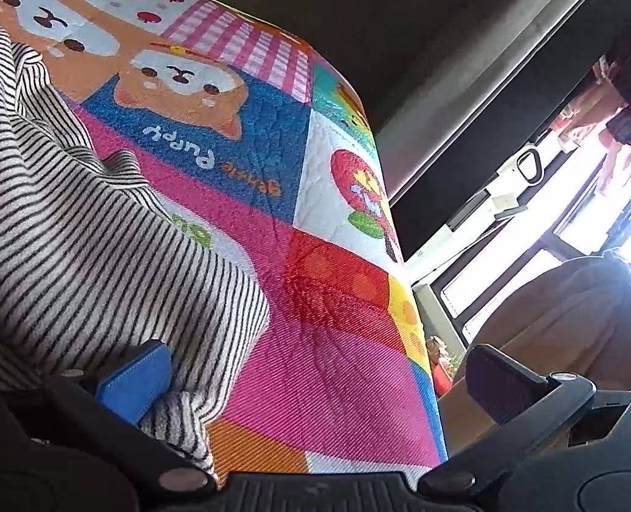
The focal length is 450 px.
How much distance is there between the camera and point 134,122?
0.327 m

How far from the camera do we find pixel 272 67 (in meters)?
0.506

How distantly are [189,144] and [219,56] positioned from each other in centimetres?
17.3

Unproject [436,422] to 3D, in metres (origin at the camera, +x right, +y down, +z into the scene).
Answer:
(0.083, 0.115, 0.290)

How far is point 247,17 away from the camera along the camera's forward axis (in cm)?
63.6

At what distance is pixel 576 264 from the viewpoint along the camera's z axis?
0.957 meters

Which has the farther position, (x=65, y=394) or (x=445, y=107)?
(x=445, y=107)

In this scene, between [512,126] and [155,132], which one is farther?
[512,126]

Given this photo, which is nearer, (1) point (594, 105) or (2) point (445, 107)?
(2) point (445, 107)

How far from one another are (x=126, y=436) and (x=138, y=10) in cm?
53.5

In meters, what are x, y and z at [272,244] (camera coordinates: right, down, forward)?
(-0.032, -0.008, 0.334)

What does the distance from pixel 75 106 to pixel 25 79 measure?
12.6 cm

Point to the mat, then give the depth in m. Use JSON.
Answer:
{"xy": [312, 291], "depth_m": 0.322}

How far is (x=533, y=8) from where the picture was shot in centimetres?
63.6

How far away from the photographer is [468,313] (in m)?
3.315

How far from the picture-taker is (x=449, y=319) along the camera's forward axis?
3.335 meters

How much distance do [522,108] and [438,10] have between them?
1.581ft

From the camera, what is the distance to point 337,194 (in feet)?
1.353
